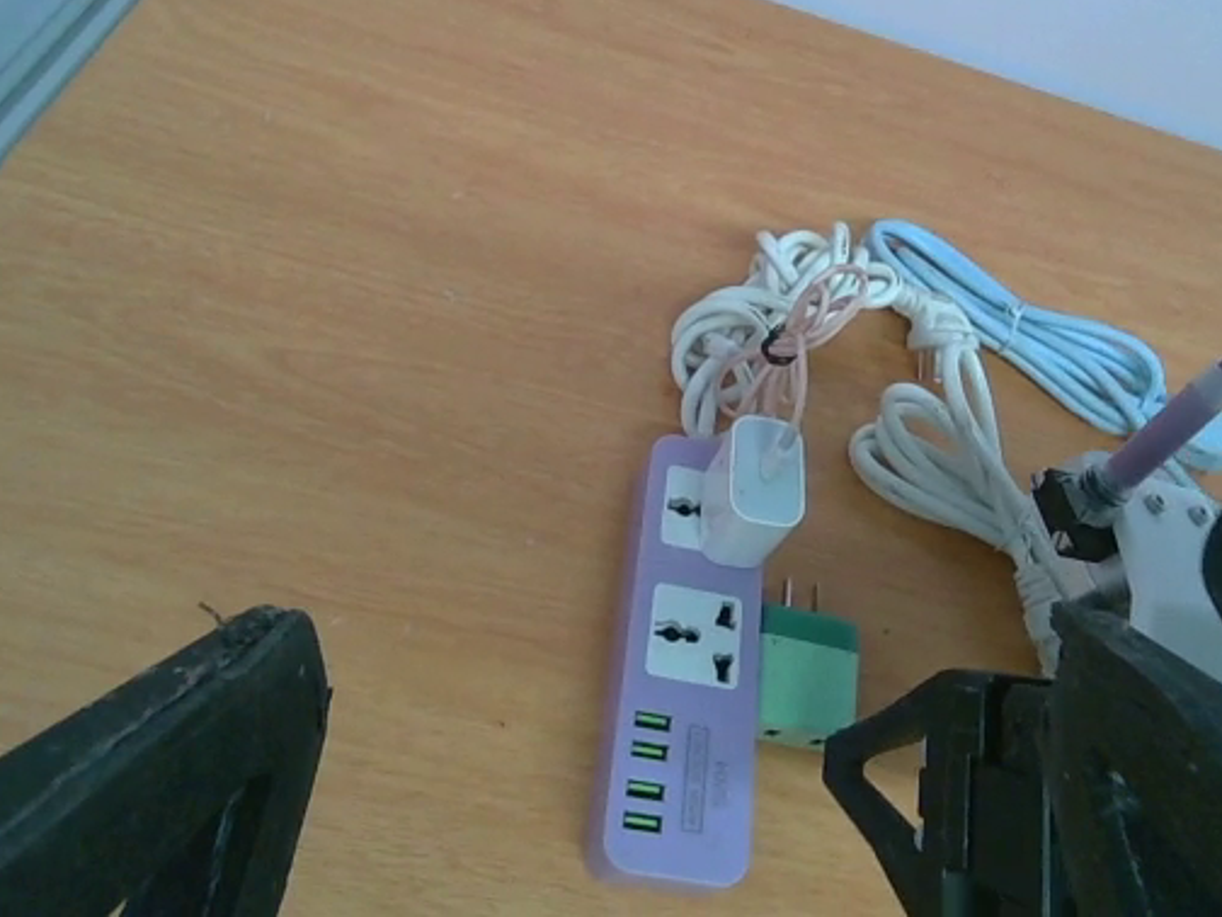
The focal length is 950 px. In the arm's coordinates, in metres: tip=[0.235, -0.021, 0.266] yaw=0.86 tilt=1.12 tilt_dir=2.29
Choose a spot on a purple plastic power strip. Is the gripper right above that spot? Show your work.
Purple plastic power strip: at (677, 758)
Spot straight below the gripper: (447, 912)
Error right in the image: about 0.066 m
Error up in the image: about 0.045 m
Image right, in the arm's axes = (cos(yaw), sin(yaw)) = (cos(0.86), sin(0.86)) = (0.652, 0.758)
Image up, in the arm's axes = (-sin(yaw), cos(yaw)) = (-0.758, 0.652)
Move = error right * image right + error up * image up = 0.066 * (0.652, 0.758) + 0.045 * (-0.758, 0.652) = (0.009, 0.079) m
Target = tip + move = (0.235, -0.021) + (0.009, 0.079) = (0.244, 0.058) m
Length of the move = sqrt(0.009^2 + 0.079^2) = 0.080 m
Lined up (within 0.02 m)? 0.080 >= 0.02, so no
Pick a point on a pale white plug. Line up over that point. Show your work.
Pale white plug: at (755, 486)
Spot straight below the gripper: (447, 912)
Error right in the image: about 0.080 m
Error up in the image: about 0.126 m
Image right, in the arm's axes = (cos(yaw), sin(yaw)) = (cos(0.86), sin(0.86)) = (0.652, 0.758)
Image up, in the arm's axes = (-sin(yaw), cos(yaw)) = (-0.758, 0.652)
Move = error right * image right + error up * image up = 0.080 * (0.652, 0.758) + 0.126 * (-0.758, 0.652) = (-0.043, 0.143) m
Target = tip + move = (0.235, -0.021) + (-0.043, 0.143) = (0.192, 0.122) m
Length of the move = sqrt((-0.043)^2 + 0.143^2) = 0.149 m
Lined up before the move (within 0.02 m)? 0.149 >= 0.02, so no
